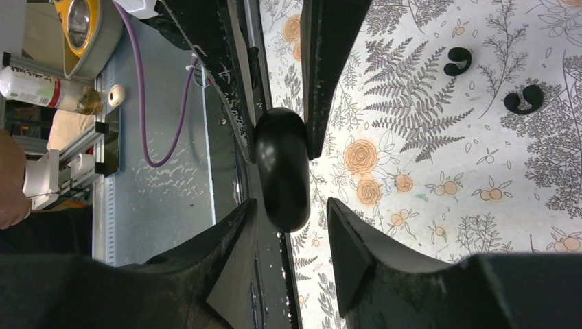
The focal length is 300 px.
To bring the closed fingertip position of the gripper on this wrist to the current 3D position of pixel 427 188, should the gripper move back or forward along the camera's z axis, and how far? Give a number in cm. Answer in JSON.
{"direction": "forward", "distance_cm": 14.5}

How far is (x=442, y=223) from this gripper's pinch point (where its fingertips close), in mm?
200

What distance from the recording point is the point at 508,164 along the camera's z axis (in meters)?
0.258

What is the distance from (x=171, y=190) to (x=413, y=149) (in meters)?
0.431

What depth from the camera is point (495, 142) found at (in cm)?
26.6

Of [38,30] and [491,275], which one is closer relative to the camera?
[491,275]

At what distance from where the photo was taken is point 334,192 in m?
0.355

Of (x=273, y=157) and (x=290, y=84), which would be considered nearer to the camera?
(x=273, y=157)

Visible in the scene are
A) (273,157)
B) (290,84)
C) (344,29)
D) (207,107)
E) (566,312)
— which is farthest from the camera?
(207,107)

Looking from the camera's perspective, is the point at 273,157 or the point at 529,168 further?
the point at 529,168

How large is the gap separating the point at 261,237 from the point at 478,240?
0.850 ft

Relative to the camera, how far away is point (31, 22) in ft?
6.675

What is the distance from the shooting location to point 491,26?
0.278 metres

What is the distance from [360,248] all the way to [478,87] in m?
0.269

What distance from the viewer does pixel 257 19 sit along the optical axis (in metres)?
0.467

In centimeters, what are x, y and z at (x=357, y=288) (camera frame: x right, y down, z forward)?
(1.7, 3.2, 7.7)

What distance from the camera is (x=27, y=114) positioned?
2.273m

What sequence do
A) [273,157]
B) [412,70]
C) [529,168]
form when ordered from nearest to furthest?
[273,157] → [529,168] → [412,70]

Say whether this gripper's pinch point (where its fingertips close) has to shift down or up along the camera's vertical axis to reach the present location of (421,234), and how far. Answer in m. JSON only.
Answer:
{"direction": "down", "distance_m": 0.048}

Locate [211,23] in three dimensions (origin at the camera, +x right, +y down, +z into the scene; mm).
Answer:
(-25, -44, 90)

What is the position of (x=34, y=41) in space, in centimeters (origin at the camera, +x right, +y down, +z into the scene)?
(-179.1, -87.5, 203.0)

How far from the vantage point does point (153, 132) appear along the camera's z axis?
610 millimetres

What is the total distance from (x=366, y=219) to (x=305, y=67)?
0.810 ft

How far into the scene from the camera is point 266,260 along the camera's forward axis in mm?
402

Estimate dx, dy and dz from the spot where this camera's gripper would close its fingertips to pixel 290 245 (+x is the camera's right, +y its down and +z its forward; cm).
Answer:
(-0.3, 8.2, 23.5)

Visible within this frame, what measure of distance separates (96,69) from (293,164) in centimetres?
88.8

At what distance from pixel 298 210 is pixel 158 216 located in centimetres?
50.0
